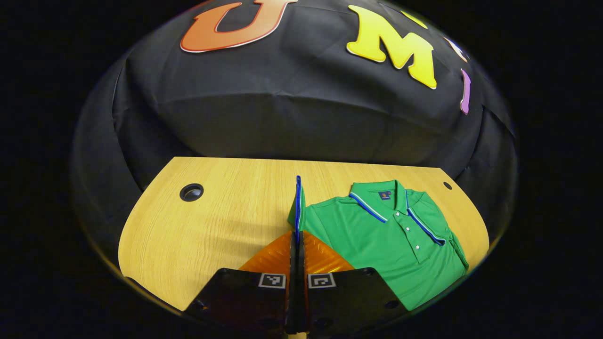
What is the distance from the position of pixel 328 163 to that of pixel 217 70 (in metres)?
0.39

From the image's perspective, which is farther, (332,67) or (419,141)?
(419,141)

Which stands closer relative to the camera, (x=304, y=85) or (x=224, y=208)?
(x=224, y=208)

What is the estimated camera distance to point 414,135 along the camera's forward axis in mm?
369

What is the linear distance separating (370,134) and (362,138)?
0.081 ft

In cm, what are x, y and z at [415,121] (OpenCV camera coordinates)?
(35.9, -18.4, 34.0)

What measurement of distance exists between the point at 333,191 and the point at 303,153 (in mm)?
147

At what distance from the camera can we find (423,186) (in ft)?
1.15

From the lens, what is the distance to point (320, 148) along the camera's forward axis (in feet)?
1.27

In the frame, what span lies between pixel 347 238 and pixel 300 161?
24.2cm

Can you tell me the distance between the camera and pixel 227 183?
0.28m

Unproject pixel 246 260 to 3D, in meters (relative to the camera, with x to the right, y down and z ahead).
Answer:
(-0.071, 0.130, 0.157)

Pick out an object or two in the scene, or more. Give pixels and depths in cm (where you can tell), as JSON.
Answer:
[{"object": "sleeve", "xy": [297, 202]}, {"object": "desk", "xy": [212, 221], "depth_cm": 20.0}, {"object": "shirt", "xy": [400, 245], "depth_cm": 19.2}]

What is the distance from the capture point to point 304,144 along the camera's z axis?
0.37m

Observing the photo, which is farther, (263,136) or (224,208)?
(263,136)

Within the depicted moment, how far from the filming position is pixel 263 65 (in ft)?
0.77

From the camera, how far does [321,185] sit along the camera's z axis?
31.5 centimetres

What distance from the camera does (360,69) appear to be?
0.831 ft
